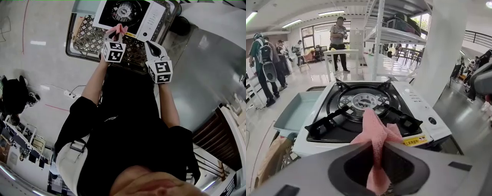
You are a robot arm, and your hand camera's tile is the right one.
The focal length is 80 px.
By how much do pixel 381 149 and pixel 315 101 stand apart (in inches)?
13.49

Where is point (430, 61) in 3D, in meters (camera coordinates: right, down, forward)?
(0.521, -0.326, 0.517)

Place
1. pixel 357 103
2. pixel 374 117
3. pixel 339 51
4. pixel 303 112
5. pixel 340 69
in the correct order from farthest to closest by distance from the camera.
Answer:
pixel 340 69, pixel 339 51, pixel 303 112, pixel 357 103, pixel 374 117

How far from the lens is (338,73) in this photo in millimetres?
2537

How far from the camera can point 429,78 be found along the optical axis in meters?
0.563

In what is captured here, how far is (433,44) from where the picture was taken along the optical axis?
0.453 meters

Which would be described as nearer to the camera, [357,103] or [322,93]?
[357,103]

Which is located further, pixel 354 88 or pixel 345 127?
pixel 354 88

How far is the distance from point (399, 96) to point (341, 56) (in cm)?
278.5

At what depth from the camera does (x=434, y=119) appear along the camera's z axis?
0.149 metres

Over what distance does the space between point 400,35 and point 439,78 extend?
1.845 feet

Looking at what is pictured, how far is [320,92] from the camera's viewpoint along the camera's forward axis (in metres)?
0.312

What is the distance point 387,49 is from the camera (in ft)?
14.425

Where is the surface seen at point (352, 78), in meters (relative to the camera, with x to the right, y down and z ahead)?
(-0.476, -0.558, 2.227)

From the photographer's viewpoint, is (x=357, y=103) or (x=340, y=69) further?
(x=340, y=69)

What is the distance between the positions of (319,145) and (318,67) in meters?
4.105

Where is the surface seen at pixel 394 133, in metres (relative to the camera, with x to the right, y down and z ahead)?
(0.041, 0.058, 0.115)

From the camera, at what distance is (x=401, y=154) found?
0.191ft

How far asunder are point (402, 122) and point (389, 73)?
744 millimetres

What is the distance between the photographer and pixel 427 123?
140 millimetres

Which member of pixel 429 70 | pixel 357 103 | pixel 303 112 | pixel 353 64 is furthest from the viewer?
pixel 353 64

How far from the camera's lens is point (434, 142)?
10.6 centimetres

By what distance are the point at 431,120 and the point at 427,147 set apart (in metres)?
0.071
